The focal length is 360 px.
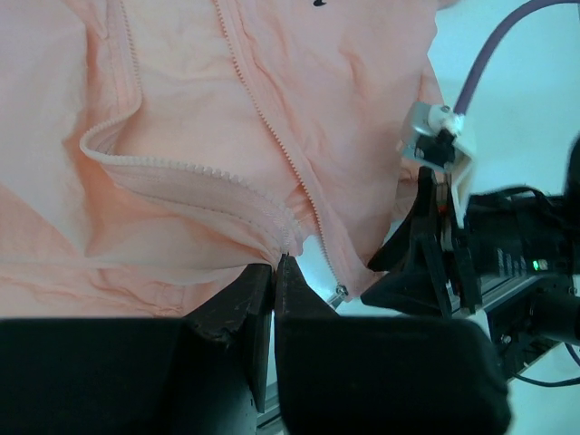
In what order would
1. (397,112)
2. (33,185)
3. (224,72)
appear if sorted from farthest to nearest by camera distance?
(397,112) > (224,72) > (33,185)

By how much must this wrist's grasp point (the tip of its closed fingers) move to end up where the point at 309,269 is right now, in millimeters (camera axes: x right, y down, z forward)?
(24, 29, 183)

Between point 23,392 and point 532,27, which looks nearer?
point 23,392

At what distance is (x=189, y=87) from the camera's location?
0.892 ft

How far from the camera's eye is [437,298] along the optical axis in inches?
10.54

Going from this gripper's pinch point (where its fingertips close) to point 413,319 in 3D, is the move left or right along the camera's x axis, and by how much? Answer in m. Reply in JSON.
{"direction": "right", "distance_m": 0.018}

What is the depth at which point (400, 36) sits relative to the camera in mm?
346

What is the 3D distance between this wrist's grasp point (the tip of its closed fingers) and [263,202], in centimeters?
2.6

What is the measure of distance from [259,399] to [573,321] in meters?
0.499

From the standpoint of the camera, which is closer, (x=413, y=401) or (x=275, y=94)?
(x=413, y=401)

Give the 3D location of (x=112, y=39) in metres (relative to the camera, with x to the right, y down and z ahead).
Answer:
(-0.125, -0.128, 0.248)

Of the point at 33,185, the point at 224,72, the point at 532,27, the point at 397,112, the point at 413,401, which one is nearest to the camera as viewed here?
the point at 413,401

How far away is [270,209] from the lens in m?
0.156

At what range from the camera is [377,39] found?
0.346m

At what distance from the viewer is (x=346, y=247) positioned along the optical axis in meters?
0.332

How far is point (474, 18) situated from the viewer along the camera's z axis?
443 millimetres

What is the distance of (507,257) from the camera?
24.3 cm

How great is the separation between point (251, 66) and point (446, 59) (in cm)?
25.7

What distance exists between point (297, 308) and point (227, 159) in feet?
0.714

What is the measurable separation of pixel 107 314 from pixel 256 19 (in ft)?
0.858

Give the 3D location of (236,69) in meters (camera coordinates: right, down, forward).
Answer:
(-0.044, -0.125, 0.293)

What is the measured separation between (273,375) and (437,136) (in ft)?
0.680

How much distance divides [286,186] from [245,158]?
4.4 cm

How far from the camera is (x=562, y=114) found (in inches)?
21.32

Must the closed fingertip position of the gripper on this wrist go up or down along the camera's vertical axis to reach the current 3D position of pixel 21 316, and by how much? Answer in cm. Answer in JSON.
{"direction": "down", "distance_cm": 4.9}

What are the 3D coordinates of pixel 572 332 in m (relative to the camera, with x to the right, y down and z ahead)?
(0.348, 0.137, 0.435)

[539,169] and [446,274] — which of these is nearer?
[446,274]
